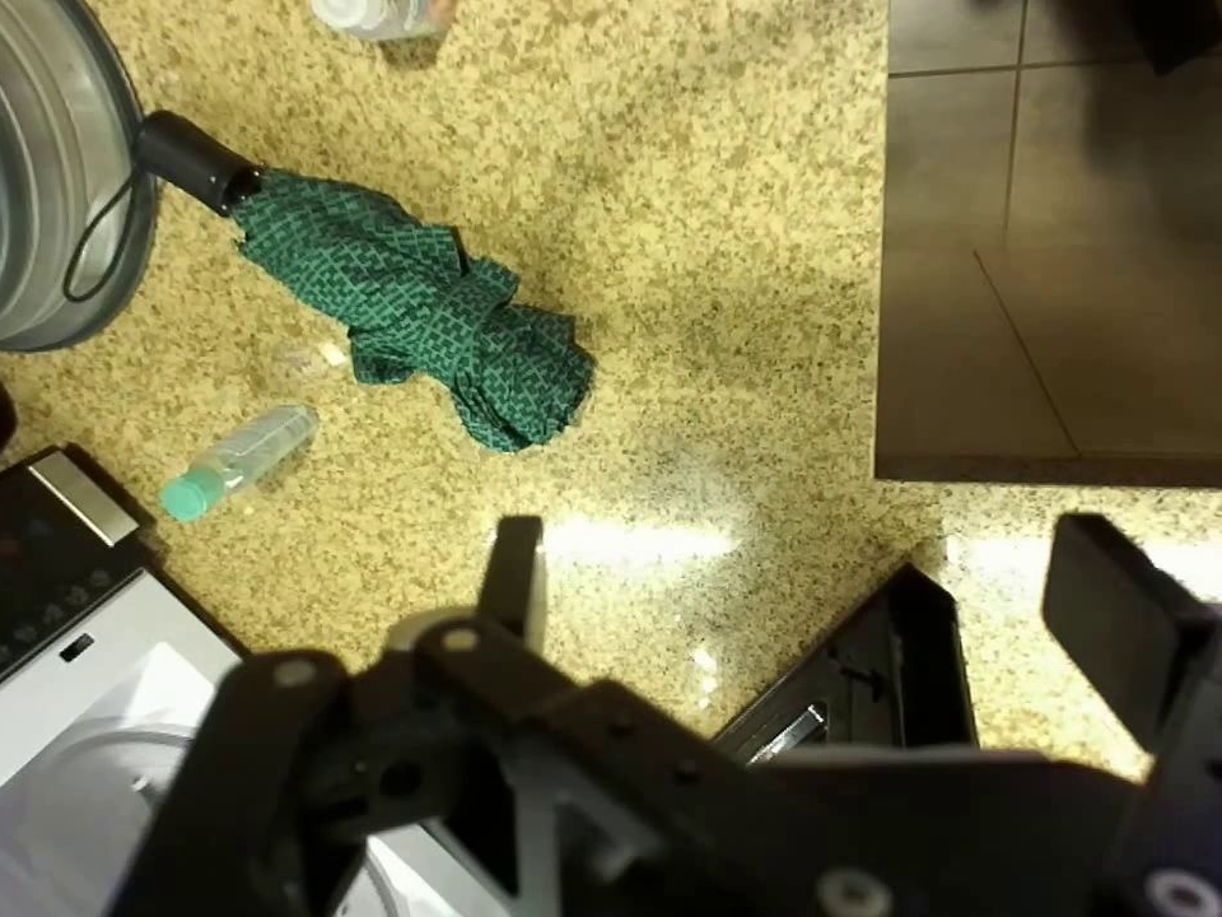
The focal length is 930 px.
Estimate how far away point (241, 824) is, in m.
0.084
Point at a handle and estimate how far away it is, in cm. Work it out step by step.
Position in the image: (180, 150)
Opposite edges: (140, 128), (250, 195)
Apparent size = sqrt((250 - 140)**2 + (195 - 128)**2) = 129 px
True size ~ 6.6 cm
Distance = focal length * true size / apparent size = 930 * 6.6 / 129 = 47.6 cm
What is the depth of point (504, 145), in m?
0.499
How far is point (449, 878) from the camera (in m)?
0.696
